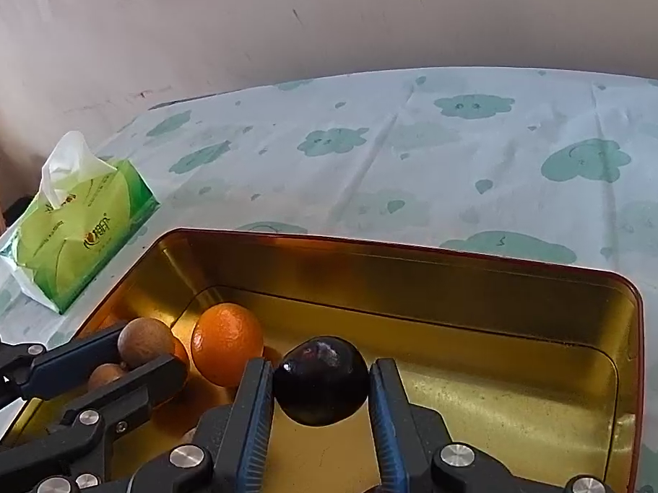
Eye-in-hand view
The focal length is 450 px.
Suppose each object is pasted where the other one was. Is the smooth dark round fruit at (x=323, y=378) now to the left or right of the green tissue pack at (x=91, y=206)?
left

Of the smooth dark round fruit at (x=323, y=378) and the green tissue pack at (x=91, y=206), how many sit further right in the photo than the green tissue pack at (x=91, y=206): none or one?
one

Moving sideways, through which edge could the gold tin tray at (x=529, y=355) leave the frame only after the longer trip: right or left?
left

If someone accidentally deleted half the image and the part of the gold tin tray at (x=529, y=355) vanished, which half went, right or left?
right

